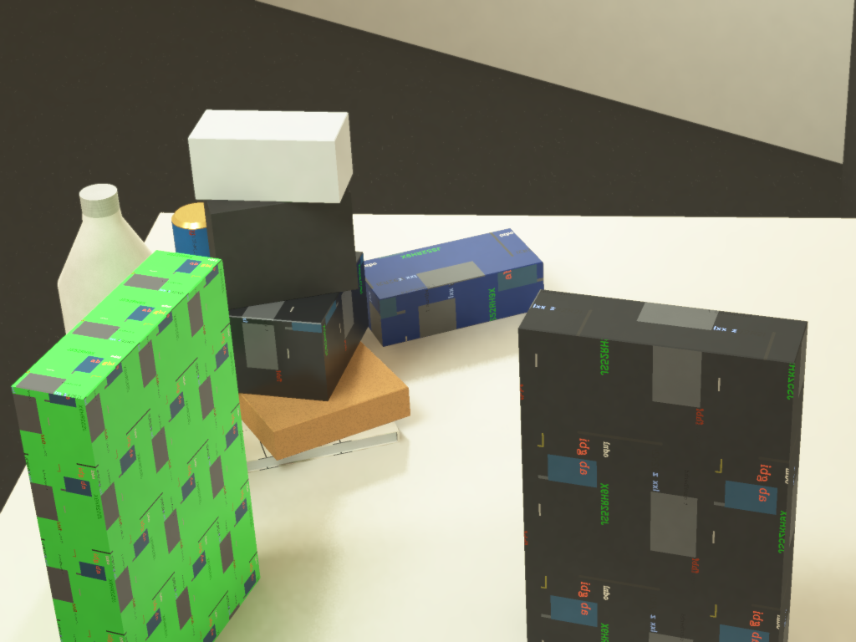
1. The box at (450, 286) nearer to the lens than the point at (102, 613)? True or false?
False
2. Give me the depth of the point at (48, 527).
4.2 feet
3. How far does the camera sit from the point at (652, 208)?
12.5 feet
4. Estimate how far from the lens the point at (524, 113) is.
14.0 feet
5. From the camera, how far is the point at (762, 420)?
4.1 feet
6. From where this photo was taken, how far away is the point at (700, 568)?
4.4 feet
